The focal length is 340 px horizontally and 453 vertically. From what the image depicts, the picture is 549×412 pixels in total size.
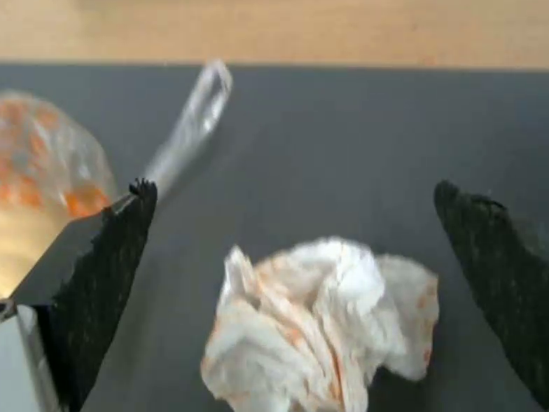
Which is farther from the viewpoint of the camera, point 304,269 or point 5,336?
point 304,269

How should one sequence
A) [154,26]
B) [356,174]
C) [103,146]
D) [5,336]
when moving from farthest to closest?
1. [154,26]
2. [103,146]
3. [356,174]
4. [5,336]

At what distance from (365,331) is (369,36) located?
0.201m

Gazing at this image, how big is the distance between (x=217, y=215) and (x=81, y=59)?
0.625ft

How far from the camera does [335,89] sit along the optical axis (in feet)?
0.712

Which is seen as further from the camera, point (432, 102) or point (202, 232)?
point (432, 102)

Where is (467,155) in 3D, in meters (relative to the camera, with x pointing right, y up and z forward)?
(0.100, 0.020, 0.176)

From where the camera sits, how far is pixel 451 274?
141 mm

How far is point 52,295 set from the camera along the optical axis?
0.072 meters

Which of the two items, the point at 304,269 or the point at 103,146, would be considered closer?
the point at 304,269

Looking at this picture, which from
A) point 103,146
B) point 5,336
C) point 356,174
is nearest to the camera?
point 5,336

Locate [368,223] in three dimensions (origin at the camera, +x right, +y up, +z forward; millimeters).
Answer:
(44, -6, 159)

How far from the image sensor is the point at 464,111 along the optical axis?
7.67 inches

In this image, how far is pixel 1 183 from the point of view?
120 mm

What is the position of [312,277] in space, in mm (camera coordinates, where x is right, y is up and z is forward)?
(12, -16, 105)

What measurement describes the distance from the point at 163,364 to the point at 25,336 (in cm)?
7.2

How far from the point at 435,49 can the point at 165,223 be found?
0.199 m

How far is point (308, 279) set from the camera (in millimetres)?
105

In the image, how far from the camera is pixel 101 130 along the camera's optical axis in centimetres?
21.8

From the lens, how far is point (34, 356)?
0.219 feet

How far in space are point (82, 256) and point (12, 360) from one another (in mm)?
24

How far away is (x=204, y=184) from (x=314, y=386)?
11.0 cm

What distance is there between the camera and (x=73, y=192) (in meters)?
0.142
